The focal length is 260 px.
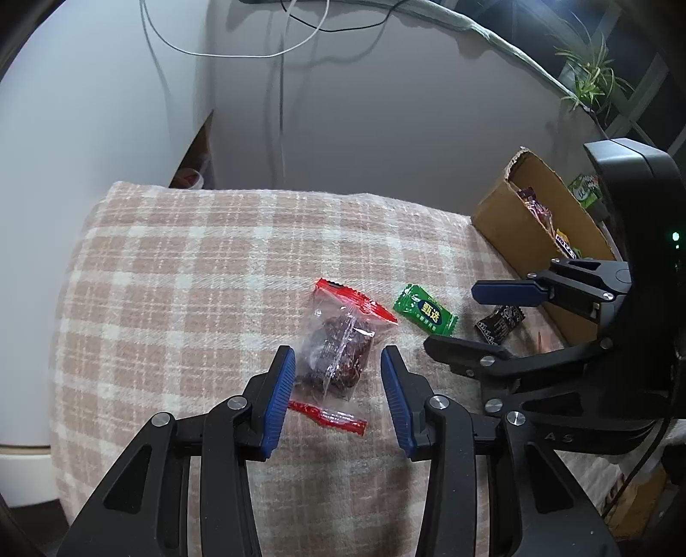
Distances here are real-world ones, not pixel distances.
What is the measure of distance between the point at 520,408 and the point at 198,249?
7.62 inches

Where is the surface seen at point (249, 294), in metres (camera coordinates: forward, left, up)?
(0.153, 0.053, -0.006)

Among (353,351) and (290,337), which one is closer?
(353,351)

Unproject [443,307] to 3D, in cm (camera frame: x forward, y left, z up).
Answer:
(17.9, -7.6, -1.7)

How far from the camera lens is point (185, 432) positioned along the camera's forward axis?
2.51 inches

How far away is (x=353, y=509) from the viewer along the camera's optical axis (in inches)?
4.34

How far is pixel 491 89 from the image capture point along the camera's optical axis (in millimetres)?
385

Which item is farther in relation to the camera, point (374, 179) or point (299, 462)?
point (374, 179)

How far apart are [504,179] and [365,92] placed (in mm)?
407

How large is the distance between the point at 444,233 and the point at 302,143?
0.476m

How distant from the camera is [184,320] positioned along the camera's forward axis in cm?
13.6

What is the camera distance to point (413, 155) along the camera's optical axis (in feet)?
1.930

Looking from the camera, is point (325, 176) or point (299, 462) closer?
point (299, 462)

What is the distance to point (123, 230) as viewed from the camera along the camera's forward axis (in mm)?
146

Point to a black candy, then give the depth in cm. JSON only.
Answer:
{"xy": [500, 324], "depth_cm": 17.5}

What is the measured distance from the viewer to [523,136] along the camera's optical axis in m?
0.484

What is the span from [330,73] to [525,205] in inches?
17.55

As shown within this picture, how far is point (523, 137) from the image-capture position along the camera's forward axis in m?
0.487
